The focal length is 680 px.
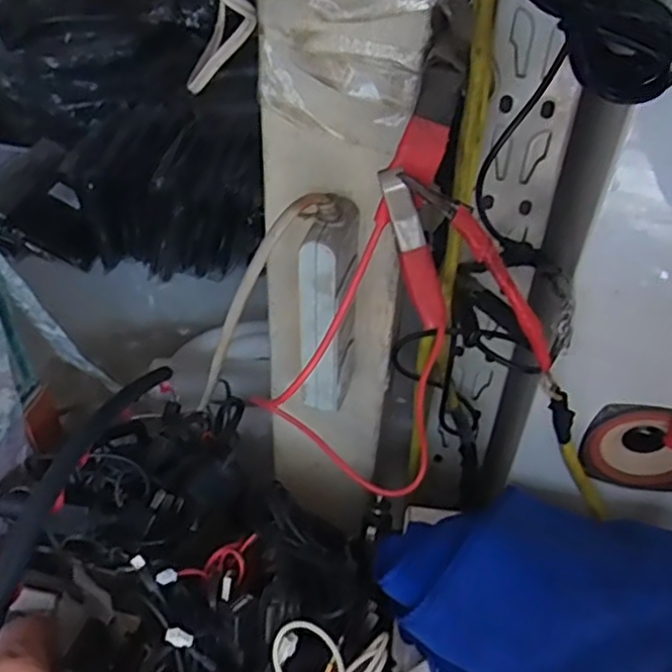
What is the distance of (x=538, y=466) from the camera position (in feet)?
1.52

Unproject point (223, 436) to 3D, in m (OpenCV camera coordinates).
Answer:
(-0.081, 0.072, 0.502)

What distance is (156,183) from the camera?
808mm

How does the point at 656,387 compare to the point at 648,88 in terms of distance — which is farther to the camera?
the point at 656,387

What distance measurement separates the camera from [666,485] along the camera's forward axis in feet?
1.45

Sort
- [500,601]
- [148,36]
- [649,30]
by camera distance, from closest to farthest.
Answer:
[649,30] → [500,601] → [148,36]

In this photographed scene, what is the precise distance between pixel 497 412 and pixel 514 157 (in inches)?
8.32

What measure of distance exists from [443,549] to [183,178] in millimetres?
557

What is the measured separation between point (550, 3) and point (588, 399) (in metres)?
0.25

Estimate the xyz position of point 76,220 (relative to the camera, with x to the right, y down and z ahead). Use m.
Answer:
(-0.315, -0.140, 0.834)

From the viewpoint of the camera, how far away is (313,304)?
1.162ft

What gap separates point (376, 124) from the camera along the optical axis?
328mm

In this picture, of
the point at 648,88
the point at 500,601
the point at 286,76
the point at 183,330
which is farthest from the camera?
the point at 183,330

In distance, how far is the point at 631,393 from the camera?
0.40 meters

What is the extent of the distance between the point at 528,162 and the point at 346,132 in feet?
0.35

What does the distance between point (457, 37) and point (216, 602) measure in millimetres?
307

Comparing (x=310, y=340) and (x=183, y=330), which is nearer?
(x=310, y=340)

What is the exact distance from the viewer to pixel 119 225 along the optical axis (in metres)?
0.84

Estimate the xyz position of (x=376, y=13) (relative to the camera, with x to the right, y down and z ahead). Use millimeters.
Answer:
(18, -141, 294)

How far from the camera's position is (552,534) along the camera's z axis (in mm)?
412

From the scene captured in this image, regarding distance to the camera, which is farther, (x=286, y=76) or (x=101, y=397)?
(x=101, y=397)

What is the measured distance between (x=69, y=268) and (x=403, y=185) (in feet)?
2.13

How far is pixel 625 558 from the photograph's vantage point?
394mm
